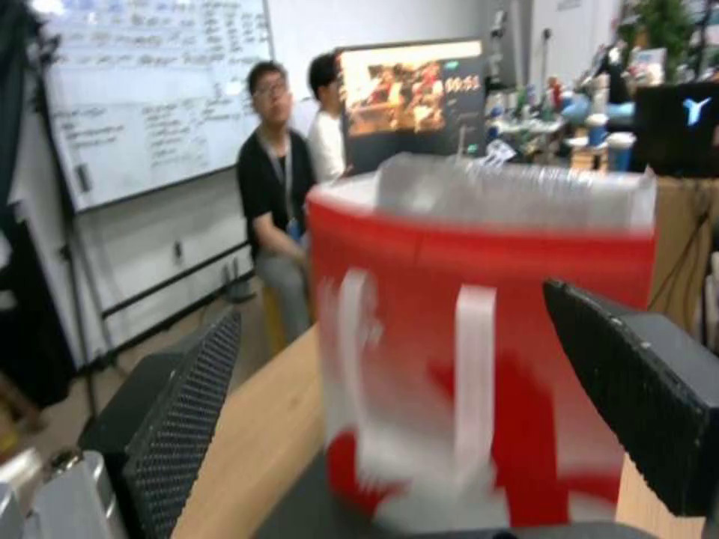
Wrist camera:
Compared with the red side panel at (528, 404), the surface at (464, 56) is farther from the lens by 1160 mm.
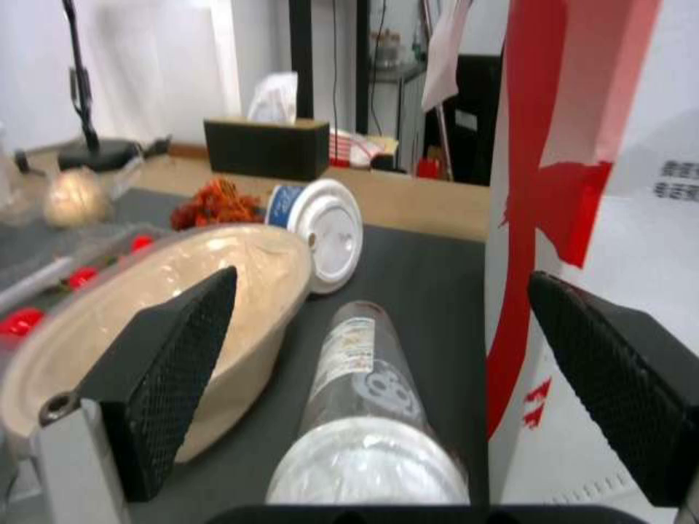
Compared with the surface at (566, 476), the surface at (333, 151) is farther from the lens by 944 mm.
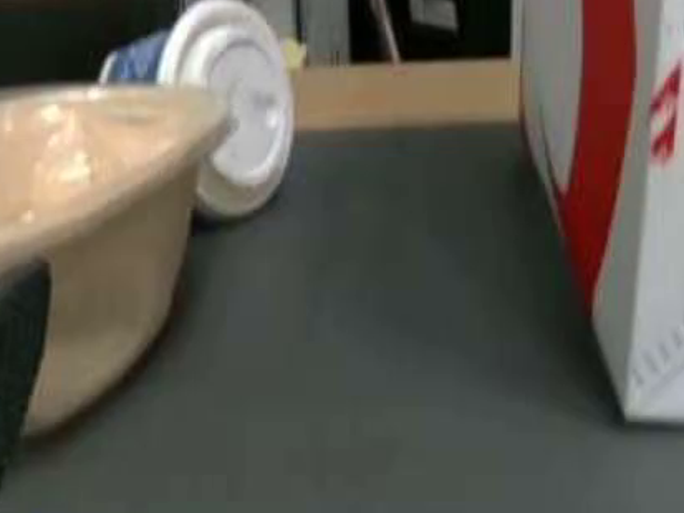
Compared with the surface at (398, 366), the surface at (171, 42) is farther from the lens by 115 mm.
